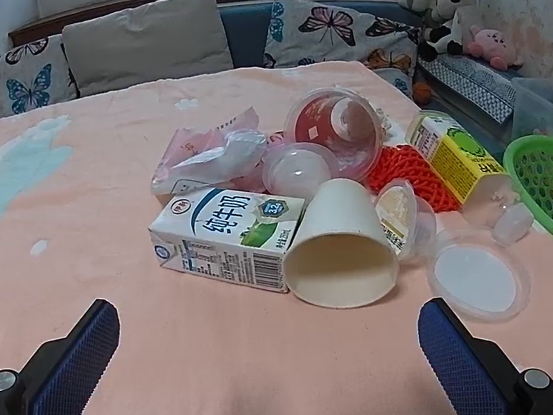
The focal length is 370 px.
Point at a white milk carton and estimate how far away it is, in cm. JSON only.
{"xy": [227, 237], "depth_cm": 25.3}
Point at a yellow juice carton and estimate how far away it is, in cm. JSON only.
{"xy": [457, 156], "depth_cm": 31.1}
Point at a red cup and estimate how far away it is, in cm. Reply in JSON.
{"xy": [336, 134], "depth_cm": 35.0}
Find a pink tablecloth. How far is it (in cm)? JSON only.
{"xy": [37, 210], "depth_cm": 36.9}
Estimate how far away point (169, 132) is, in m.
0.498
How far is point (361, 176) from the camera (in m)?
0.330
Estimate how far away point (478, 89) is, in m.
1.072
